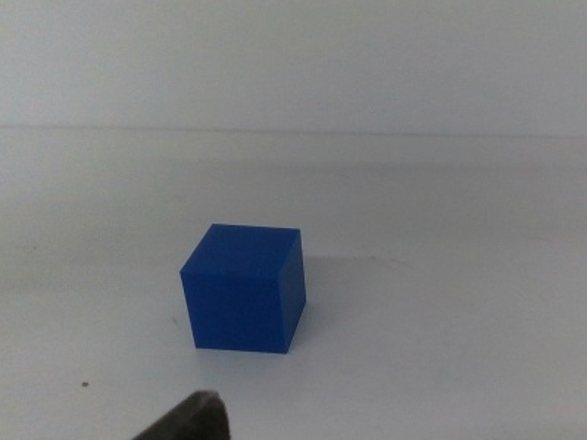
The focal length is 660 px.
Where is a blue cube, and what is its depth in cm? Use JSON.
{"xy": [243, 268], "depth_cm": 34.0}
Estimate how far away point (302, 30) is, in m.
0.59
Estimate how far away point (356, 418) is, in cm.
32.2
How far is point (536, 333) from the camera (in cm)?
37.9
